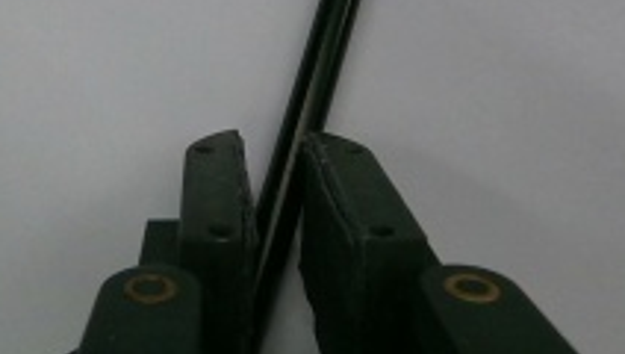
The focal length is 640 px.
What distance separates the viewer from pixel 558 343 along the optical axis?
65mm

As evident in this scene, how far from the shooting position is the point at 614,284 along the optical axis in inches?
4.67

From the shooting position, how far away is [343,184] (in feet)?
0.273

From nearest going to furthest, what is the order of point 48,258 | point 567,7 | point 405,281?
point 405,281 → point 48,258 → point 567,7

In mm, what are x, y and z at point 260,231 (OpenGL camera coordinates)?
(-9, -9, -108)

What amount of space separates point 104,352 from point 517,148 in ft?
0.285

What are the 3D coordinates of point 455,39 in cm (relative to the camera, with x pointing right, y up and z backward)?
(2.7, 2.6, -12.5)

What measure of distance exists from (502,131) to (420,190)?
1.9 cm

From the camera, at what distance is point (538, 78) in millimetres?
126

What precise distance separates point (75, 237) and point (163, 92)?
1.20 inches

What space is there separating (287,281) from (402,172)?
2.8cm

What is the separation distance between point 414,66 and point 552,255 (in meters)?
0.041

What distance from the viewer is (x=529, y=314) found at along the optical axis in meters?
0.069

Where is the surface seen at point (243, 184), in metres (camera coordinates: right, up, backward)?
(-0.009, -0.001, -0.086)

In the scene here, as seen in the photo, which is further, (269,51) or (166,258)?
(269,51)

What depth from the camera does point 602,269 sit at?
119mm

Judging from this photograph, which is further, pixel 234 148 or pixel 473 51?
pixel 473 51

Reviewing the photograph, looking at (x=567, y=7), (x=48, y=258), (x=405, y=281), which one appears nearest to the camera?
(x=405, y=281)

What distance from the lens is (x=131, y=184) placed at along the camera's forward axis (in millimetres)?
111

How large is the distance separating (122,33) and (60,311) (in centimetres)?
5.2

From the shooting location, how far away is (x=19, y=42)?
0.113 metres

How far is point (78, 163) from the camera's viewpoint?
11.0cm
